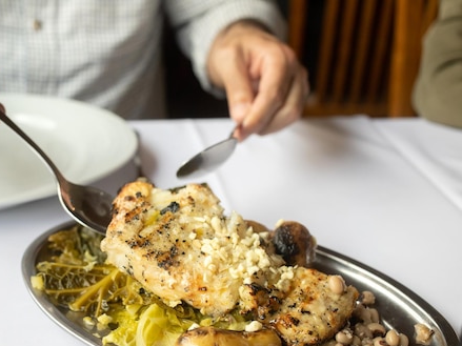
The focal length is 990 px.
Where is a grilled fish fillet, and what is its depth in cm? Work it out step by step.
Location: (219, 264)
Endpoints: (114, 214), (343, 323)
Apparent size = √((343 - 114)² + (323 - 214)²) = 254 px
True size ≈ 18.8 cm
Distance = focal length × true size / apparent size = 990 × 18.8 / 254 = 73.3 cm
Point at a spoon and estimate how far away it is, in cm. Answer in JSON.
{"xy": [68, 191], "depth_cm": 87.6}
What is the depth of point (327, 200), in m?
1.012
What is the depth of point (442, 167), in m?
1.105
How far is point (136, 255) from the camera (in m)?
0.738
